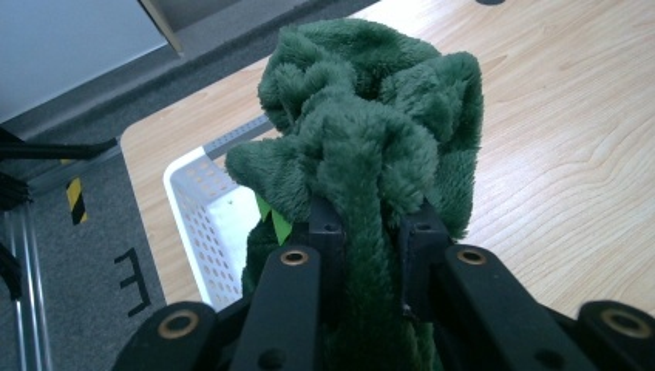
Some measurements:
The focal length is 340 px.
Query: Estimate the camera's range to the green fleece cloth at (x=371, y=122).
A: 8.2 centimetres
B: 20.4 centimetres
C: 5.2 centimetres
D: 12.9 centimetres
Result: A
Query: Estimate the camera's range to point (x=391, y=81).
A: 10.9 centimetres
B: 5.7 centimetres
Result: A
Query: Estimate the camera's range to point (x=388, y=189).
A: 15.3 centimetres
B: 27.7 centimetres
C: 8.5 centimetres
Result: C
Query: Estimate the camera's range to point (x=85, y=234).
A: 232.1 centimetres
B: 107.0 centimetres
Result: B
Query: Estimate the camera's range to point (x=399, y=56).
A: 11.5 centimetres
B: 4.7 centimetres
C: 7.3 centimetres
Result: A
Query: Estimate the camera's range to point (x=51, y=101).
A: 347.1 centimetres
B: 123.4 centimetres
C: 207.0 centimetres
D: 582.2 centimetres
Result: B
Query: How far back from the lens is point (x=193, y=204)?
A: 7.7 centimetres
B: 16.3 centimetres
C: 34.3 centimetres
Result: C
Query: Tell me how far into the scene point (x=226, y=149) sits, measured from the camera.
A: 33.1 centimetres
B: 128.9 centimetres
C: 81.9 centimetres
D: 52.1 centimetres
Result: A
